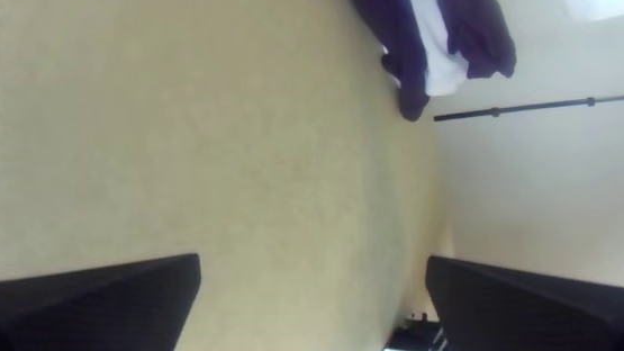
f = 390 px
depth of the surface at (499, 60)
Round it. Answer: 0.44 m
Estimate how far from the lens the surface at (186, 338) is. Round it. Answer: 0.22 m
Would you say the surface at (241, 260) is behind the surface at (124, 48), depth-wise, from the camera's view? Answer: Yep
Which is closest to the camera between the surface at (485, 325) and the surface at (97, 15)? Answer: The surface at (485, 325)
